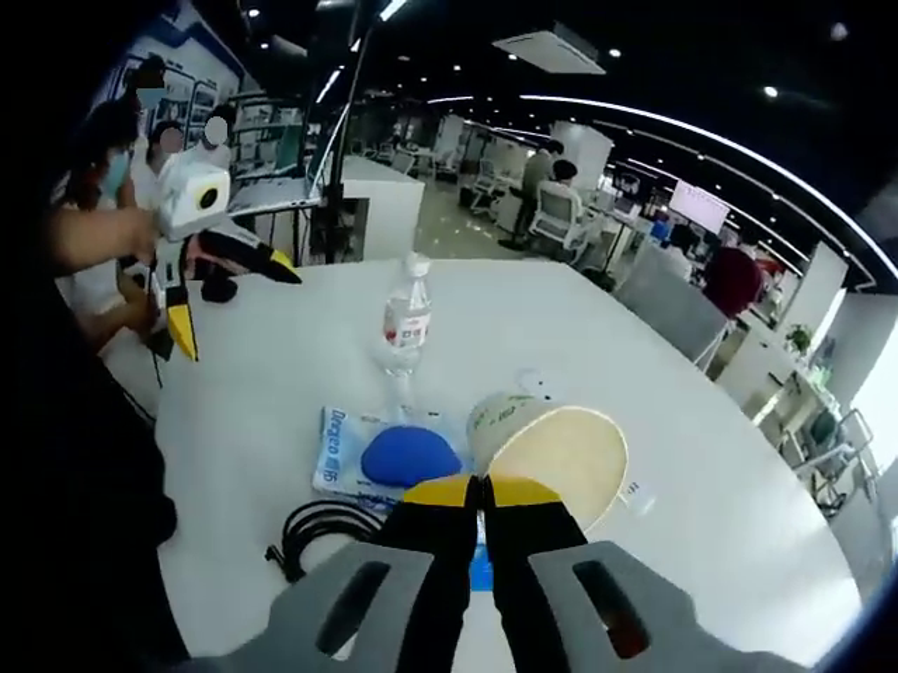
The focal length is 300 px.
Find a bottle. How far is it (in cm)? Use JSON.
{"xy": [407, 316], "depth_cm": 36.3}
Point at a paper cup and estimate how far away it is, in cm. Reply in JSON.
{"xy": [566, 447], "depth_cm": 12.2}
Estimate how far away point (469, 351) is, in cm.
52.5
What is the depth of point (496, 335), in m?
0.584
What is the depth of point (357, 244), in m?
2.151
